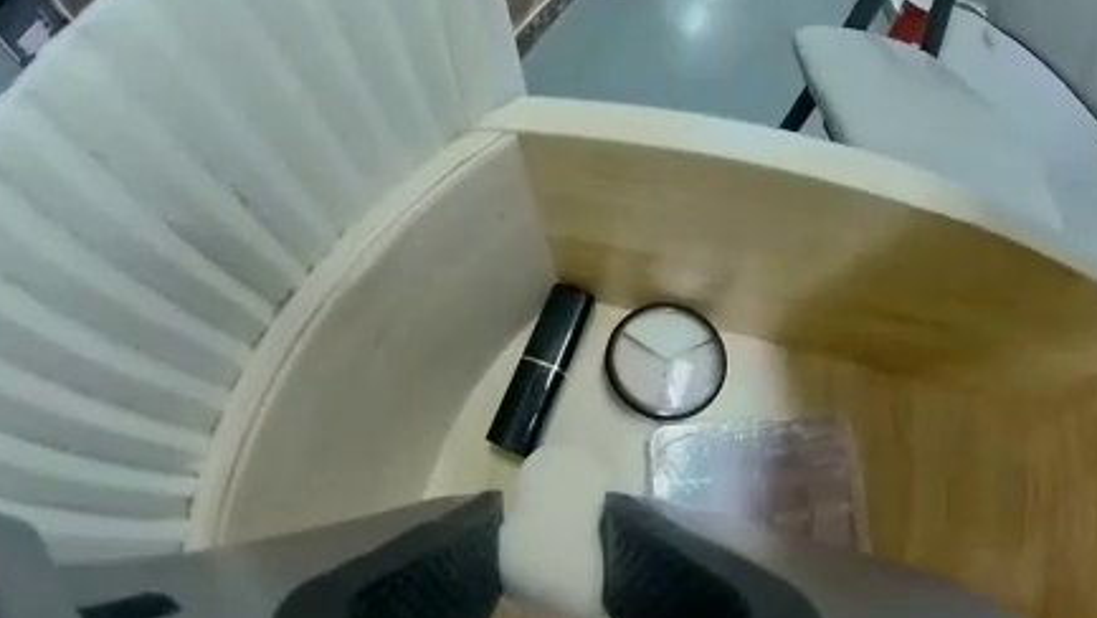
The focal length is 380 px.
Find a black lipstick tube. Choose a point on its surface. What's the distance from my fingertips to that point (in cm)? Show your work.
Where the fingertips would meet: at (532, 487), depth ≈ 10.7 cm
Black lipstick tube: at (535, 383), depth ≈ 15.1 cm
Forward = object depth - fingertip depth = 15.1 - 10.7 = 4.4 cm
Right of the fingertips ≈ -0.1 cm
Down from the fingertips ≈ -2.2 cm
Straight-line distance = √(forward² + right² + down²) = √(4.4² + (-0.1)² + (-2.2)²) = 4.9 cm
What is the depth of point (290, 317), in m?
0.08
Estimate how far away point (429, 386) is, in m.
0.13
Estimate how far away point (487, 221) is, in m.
0.11
